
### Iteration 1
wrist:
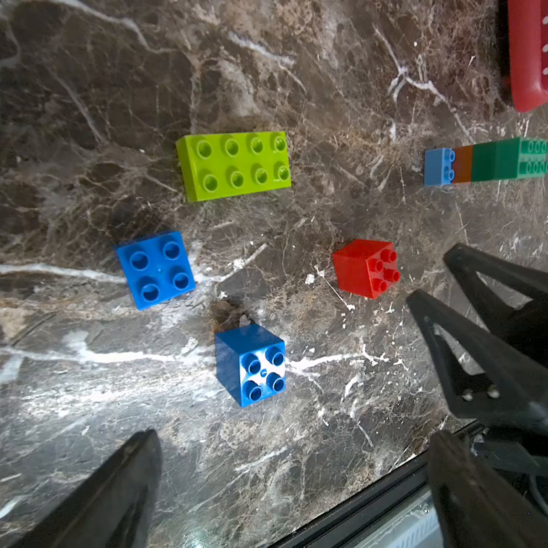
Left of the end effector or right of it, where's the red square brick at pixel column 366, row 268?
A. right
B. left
A
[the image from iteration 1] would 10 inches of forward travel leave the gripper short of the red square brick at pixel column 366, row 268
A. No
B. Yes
A

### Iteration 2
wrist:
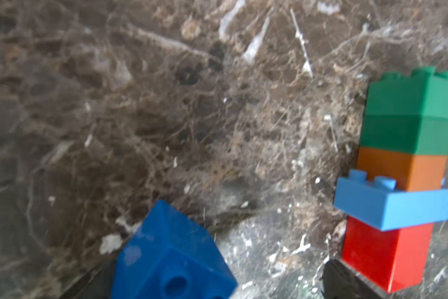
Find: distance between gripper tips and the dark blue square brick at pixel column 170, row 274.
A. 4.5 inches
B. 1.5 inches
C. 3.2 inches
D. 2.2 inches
B

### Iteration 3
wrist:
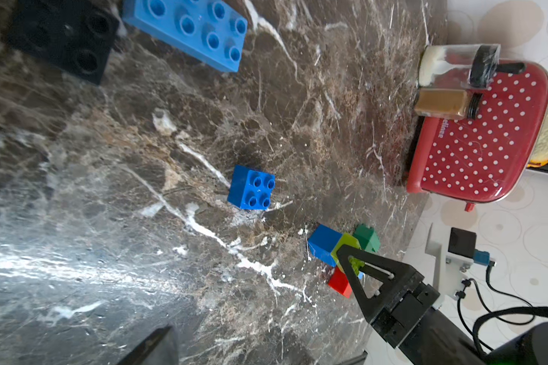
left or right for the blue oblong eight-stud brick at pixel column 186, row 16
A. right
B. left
B
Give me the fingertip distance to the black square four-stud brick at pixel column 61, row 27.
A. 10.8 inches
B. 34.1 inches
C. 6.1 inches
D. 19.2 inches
C
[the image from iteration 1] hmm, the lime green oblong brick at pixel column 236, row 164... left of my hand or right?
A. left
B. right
A

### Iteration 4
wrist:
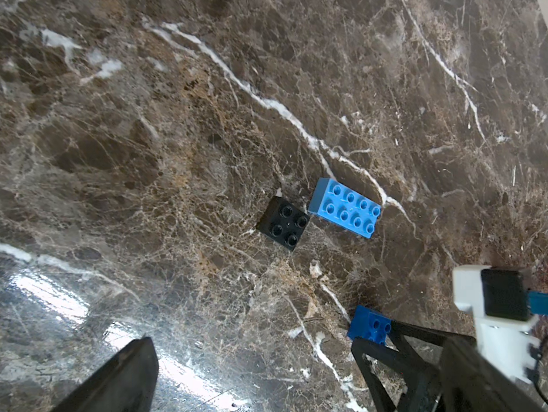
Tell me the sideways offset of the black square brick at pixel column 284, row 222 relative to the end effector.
left 0.3 inches
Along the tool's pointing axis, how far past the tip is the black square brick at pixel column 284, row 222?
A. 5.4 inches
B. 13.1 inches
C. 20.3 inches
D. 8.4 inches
A
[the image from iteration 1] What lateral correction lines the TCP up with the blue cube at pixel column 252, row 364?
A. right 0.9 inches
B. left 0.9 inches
B
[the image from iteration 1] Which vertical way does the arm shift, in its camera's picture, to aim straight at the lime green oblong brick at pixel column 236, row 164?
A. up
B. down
A
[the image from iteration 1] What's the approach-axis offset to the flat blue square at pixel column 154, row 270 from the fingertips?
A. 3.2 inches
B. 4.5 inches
A
